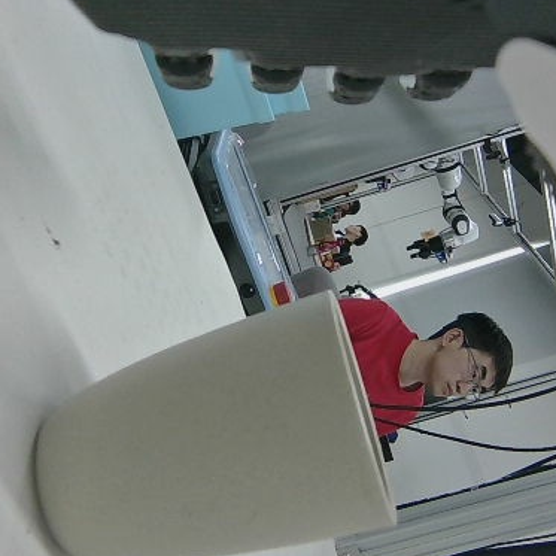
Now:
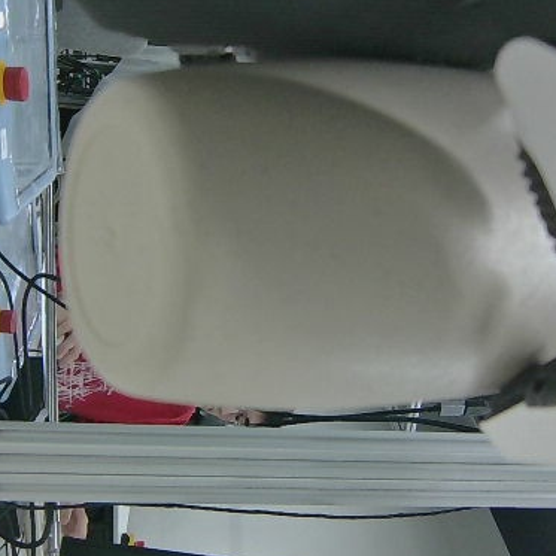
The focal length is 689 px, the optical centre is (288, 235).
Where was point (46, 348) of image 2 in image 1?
hidden
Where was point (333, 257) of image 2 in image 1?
out of view
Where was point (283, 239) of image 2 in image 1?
out of view
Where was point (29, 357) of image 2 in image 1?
hidden
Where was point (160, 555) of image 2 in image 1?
out of view
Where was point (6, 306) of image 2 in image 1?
hidden
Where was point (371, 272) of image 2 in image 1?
out of view
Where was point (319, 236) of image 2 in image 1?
out of view
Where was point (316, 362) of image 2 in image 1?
out of view
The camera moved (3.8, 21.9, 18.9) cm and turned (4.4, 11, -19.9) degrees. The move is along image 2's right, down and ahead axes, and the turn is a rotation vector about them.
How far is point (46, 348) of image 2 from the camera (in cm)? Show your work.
In image 1: hidden, so can't triangulate
Estimated depth ≈ 94.3 cm
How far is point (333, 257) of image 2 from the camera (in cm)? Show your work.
In image 1: out of view, so can't triangulate
Estimated depth ≈ 9.9 cm
